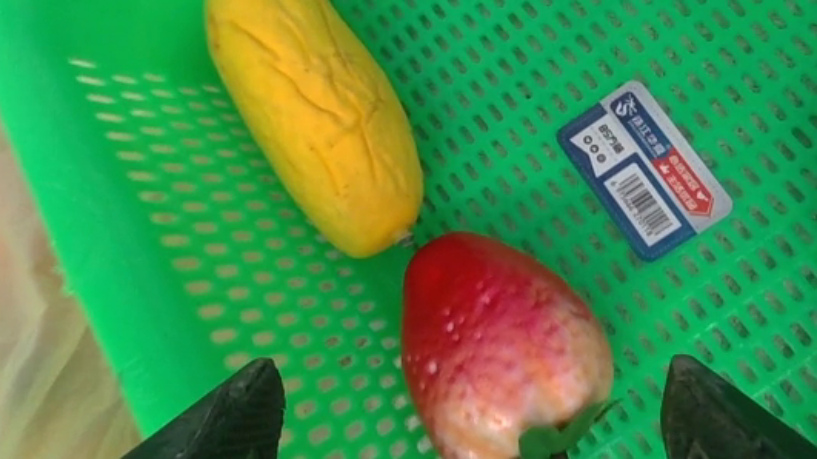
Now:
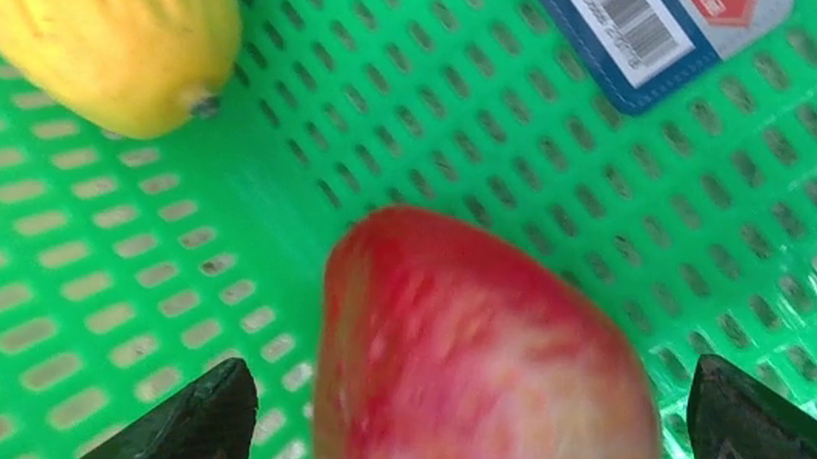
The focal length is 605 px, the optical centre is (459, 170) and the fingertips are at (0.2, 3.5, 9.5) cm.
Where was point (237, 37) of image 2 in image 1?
[420, 202]
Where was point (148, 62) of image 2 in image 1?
[387, 212]
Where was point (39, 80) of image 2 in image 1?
[319, 219]
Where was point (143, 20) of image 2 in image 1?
[389, 190]
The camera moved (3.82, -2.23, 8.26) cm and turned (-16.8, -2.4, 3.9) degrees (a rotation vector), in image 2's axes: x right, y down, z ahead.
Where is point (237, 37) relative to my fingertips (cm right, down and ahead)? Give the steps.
Same point in image 1: (420, 202)
Lens distortion: small
With the camera's turn undone = (420, 202) rotated by (16.8, 2.4, -3.9) degrees = (441, 24)
Parallax in x = 441 − 237 = 204 px
Pixels from centre = 441 − 459 = -18 px
Depth = (focal length × move right − pixels from centre × move ahead) / parallax = (605 × 3.82 − (-18) × 8.26) / 204 = (2311.1 − (-148.68)) / 204 = 2459.78 / 204 = 12.1 cm
Right of the camera = (x − centre x) × depth / focal length = (237 − 459) × 12.1 / 605 = -4.4 cm
Down from the camera = (y − centre y) × depth / focal length = (37 − 170) × 12.1 / 605 = -2.7 cm
From the fingertips = (right, down, depth) − fingertips = (-4.4, -2.7, 12.1) − (0.2, 3.5, 9.5) = (-4.6, -6.2, 2.6) cm
Between the fingers? no
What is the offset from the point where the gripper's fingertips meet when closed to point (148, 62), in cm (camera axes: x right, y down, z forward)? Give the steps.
Same point in image 1: (387, 212)
Lens distortion: small
With the camera's turn undone = (387, 212) rotated by (16.8, 2.4, -3.9) degrees = (408, 37)
Parallax in x = 408 − 148 = 260 px
Pixels from centre = 408 − 459 = -51 px
Depth = (focal length × move right − pixels from centre × move ahead) / parallax = (605 × 3.82 − (-51) × 8.26) / 260 = (2311.1 − (-421.26)) / 260 = 2732.36 / 260 = 10.5 cm
Right of the camera = (x − centre x) × depth / focal length = (148 − 459) × 10.5 / 605 = -5.4 cm
Down from the camera = (y − centre y) × depth / focal length = (62 − 170) × 10.5 / 605 = -1.9 cm
From the fingertips = (right, down, depth) − fingertips = (-5.4, -1.9, 10.5) − (0.2, 3.5, 9.5) = (-5.6, -5.4, 1.0) cm
Between the fingers? no
